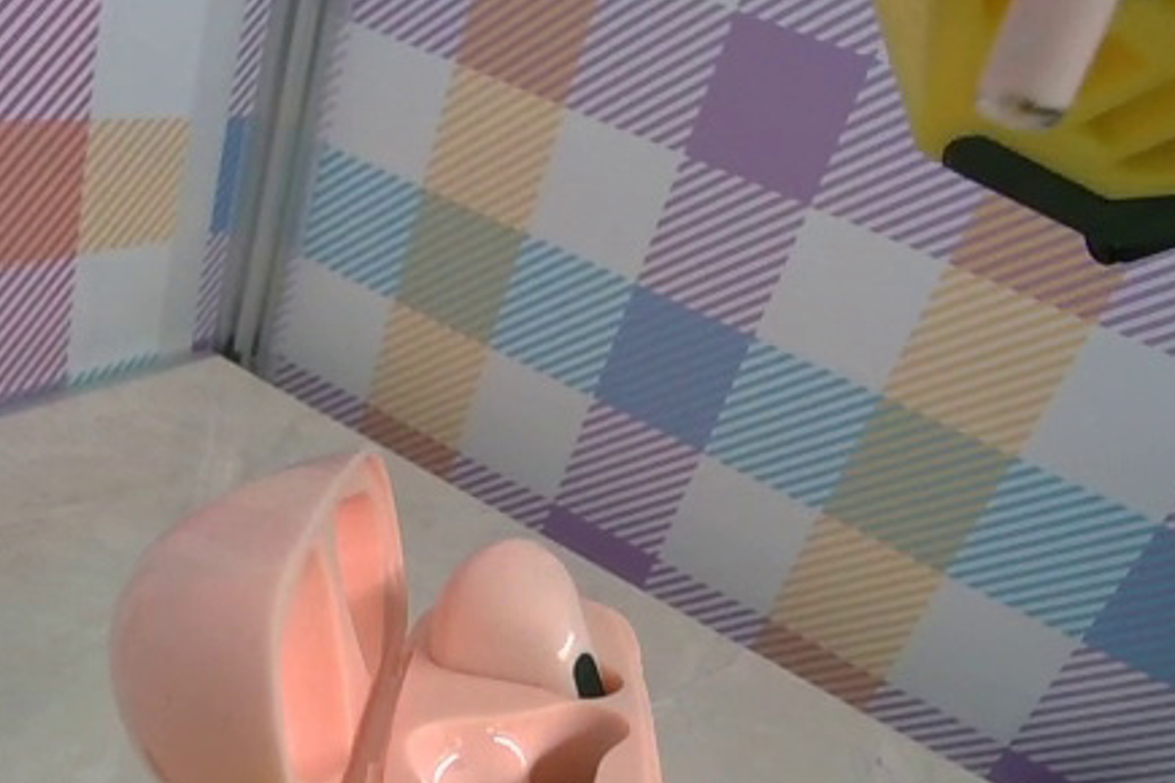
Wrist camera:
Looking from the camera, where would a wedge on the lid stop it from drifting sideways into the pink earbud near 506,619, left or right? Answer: right
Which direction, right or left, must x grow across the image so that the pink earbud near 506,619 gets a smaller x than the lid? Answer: left
